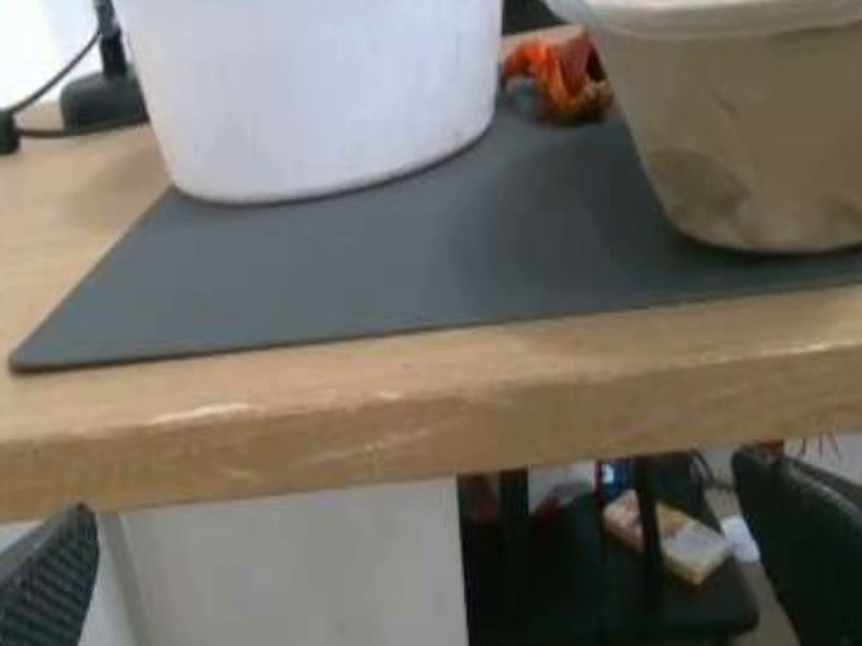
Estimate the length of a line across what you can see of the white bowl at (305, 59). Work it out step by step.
True size ≈ 17.6 cm
Opposite edges: (144, 90), (499, 22)
Apparent size = sqrt((499 - 144)^2 + (90 - 22)^2) = 361 px
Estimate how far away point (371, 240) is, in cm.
30.7
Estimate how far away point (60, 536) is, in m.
0.109
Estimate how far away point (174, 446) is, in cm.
22.2
